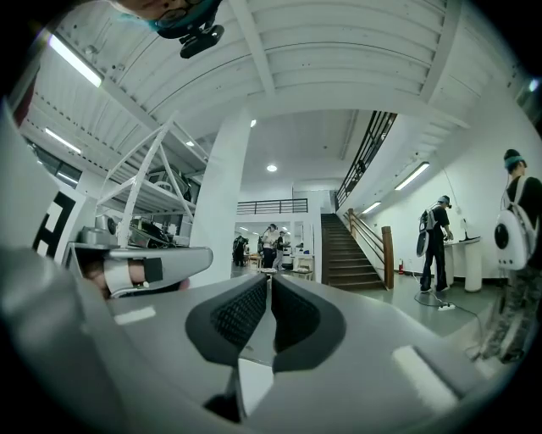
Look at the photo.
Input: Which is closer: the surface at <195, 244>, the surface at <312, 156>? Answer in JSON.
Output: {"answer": "surface at <195, 244>"}
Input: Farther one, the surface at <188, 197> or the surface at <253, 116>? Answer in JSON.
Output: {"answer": "surface at <253, 116>"}
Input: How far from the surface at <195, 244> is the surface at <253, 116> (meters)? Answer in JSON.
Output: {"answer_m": 1.51}
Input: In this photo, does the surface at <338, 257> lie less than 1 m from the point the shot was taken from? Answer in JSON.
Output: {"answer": false}
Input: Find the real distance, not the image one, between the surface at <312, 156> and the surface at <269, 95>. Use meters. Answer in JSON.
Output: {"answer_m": 5.19}
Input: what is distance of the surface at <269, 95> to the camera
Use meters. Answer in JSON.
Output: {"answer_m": 1.15}
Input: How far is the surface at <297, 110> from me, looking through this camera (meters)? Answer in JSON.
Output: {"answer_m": 1.21}
